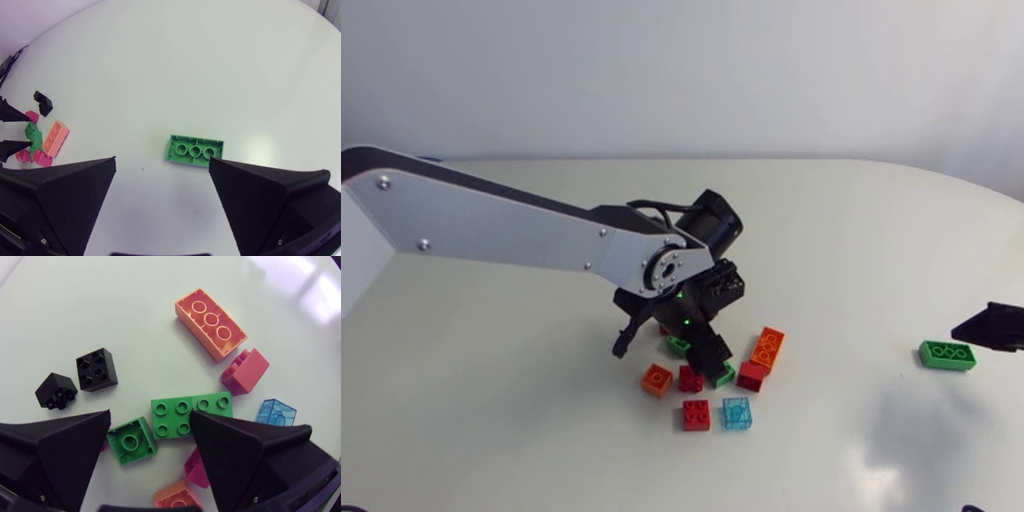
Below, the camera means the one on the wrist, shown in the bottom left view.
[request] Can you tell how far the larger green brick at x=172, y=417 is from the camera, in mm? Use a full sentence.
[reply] The depth of the larger green brick at x=172, y=417 is 119 millimeters.
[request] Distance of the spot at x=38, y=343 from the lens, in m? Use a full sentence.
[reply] The range from the camera to the spot at x=38, y=343 is 0.157 meters.
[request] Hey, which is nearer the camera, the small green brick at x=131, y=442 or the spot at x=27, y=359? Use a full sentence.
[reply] Of the two, the small green brick at x=131, y=442 and the spot at x=27, y=359, the one nearest the camera is the small green brick at x=131, y=442.
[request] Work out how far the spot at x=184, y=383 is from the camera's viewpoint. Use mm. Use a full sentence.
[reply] The spot at x=184, y=383 is at a depth of 143 millimeters.
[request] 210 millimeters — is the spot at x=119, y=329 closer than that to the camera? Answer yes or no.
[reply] yes
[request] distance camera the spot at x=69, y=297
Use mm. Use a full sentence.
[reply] Looking through the camera, the spot at x=69, y=297 is about 164 millimeters away.
